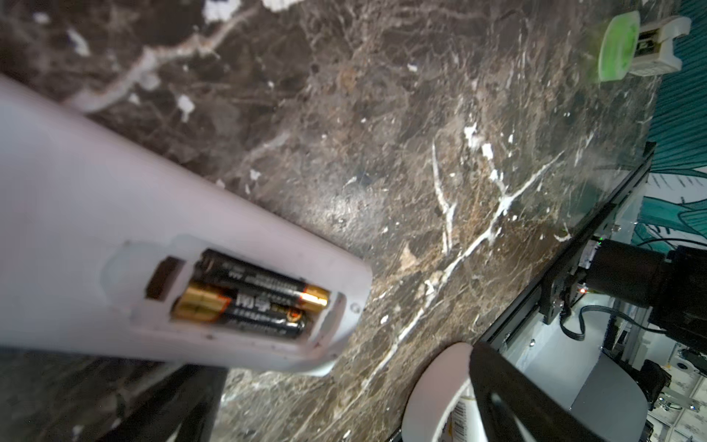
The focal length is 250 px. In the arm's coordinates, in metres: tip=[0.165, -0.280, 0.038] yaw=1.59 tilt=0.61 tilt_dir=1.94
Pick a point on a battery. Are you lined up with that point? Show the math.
Battery: at (222, 270)
Spot straight below the gripper: (339, 350)
Gap right in the picture ≈ -0.036 m
Gap up in the picture ≈ 0.042 m
Picture right, in the arm's axes = (cos(yaw), sin(yaw)) = (cos(1.59), sin(1.59)) = (-0.019, 1.000)
Picture up, in the arm's axes = (-sin(yaw), cos(yaw)) = (-1.000, -0.019)
Move = gap right * picture right + gap up * picture up = -0.036 * (-0.019, 1.000) + 0.042 * (-1.000, -0.019) = (-0.041, -0.037) m
Target = tip + move = (0.165, -0.280) + (-0.041, -0.037) = (0.124, -0.317) m
Length of the move = sqrt((-0.041)^2 + (-0.037)^2) = 0.055 m
Lined up (within 0.02 m)? 0.055 >= 0.02, so no
